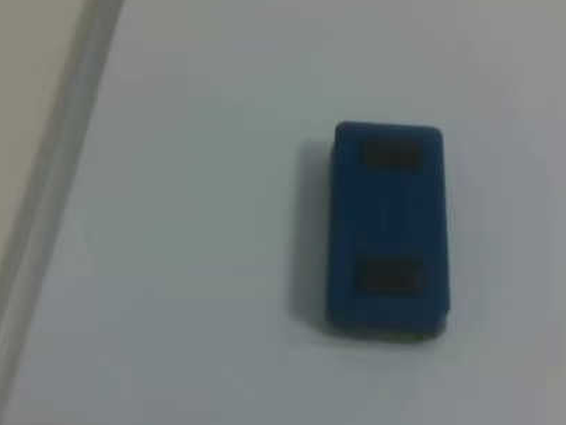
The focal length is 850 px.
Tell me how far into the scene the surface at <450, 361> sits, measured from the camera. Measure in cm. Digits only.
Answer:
38.2
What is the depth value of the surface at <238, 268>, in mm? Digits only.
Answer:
407
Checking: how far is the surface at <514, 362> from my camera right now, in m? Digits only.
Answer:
0.381
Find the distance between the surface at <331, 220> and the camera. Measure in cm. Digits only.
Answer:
39.0
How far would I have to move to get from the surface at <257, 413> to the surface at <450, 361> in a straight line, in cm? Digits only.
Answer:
9.0
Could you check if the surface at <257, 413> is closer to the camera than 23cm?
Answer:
No
